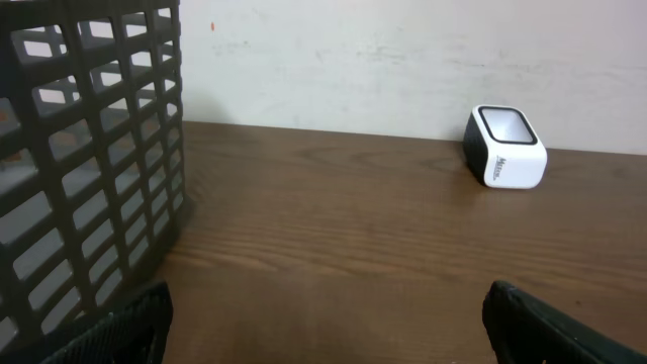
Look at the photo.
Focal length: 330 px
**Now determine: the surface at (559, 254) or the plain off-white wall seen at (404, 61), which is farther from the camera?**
the plain off-white wall seen at (404, 61)

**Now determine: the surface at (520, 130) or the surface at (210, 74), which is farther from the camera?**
the surface at (210, 74)

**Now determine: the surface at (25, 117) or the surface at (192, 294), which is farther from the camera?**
the surface at (192, 294)

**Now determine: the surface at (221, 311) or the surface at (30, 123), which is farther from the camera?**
the surface at (221, 311)

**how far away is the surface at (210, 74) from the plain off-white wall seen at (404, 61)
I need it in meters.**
0.333 m

